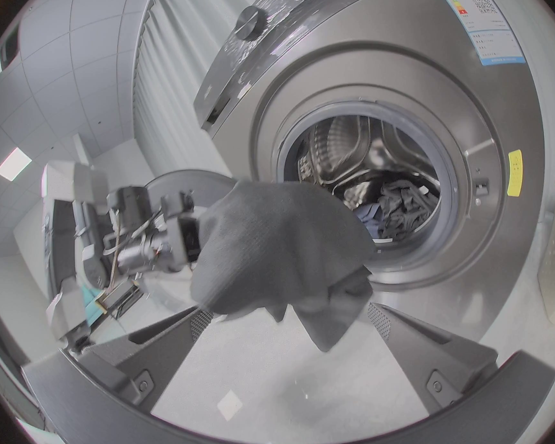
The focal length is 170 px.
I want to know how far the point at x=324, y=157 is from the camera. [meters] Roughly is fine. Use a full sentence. Relative to the camera, the point at x=324, y=157 sits at a depth of 0.56 meters.
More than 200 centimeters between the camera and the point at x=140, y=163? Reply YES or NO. YES.
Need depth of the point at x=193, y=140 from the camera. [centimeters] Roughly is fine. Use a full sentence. The depth of the point at x=193, y=140 is 145 centimeters.
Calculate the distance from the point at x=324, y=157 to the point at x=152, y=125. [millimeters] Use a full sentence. The Euclidean distance from the point at x=324, y=157 to the point at x=152, y=125 measures 2748 millimeters.
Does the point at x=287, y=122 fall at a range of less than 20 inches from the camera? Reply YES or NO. YES.
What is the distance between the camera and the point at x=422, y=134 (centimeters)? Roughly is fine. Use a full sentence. The point at x=422, y=134 is at a depth of 14 centimeters.
